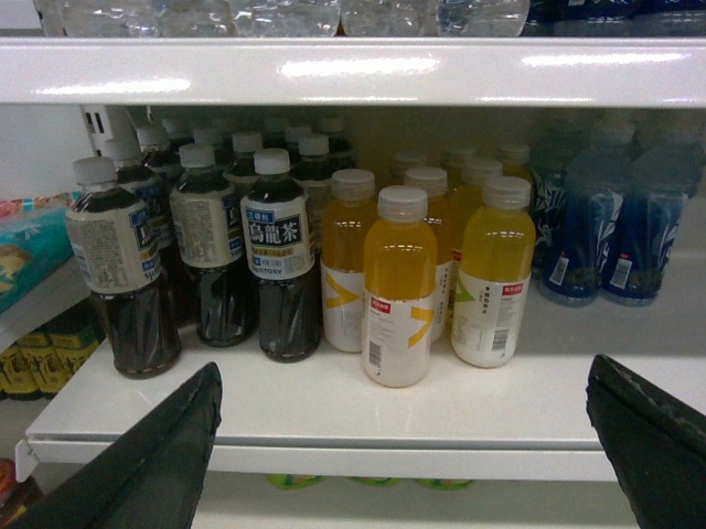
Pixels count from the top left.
Question: How wide should I open the fingers to get around the orange juice bottles at 399,288, in m? Answer in a sentence.
Answer: It measures about 0.060 m.

Question: The orange juice bottles at 399,288, length end to end, in m? Tell me briefly.
Answer: Estimated 0.187 m.

Question: Which of these is closer to the viewer: the shelf or the dark tea bottles at 280,269? Tell me briefly.
Answer: The shelf, by the look of it.

Question: camera to the orange juice bottles at 399,288 distance pls
(Unit: m) Tell me briefly.
Answer: Approximately 0.366 m.

